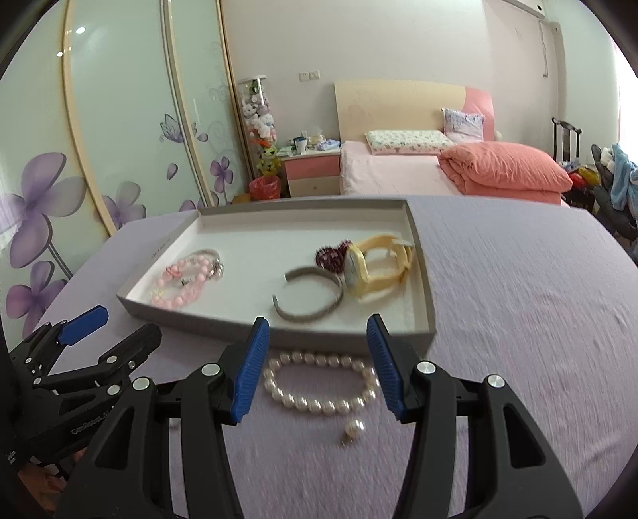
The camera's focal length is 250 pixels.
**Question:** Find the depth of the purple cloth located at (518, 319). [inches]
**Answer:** Roughly 6.6 in.

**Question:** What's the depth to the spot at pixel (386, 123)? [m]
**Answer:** I'd estimate 1.810 m.

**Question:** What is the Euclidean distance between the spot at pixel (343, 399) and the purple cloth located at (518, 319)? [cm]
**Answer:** Roughly 17.6 cm in a straight line.

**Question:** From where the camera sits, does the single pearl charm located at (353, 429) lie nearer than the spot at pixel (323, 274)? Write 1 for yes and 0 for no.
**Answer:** 1

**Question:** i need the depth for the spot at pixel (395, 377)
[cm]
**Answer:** Close to 7.2 cm.

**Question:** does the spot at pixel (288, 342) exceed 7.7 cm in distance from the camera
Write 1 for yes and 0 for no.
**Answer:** 1

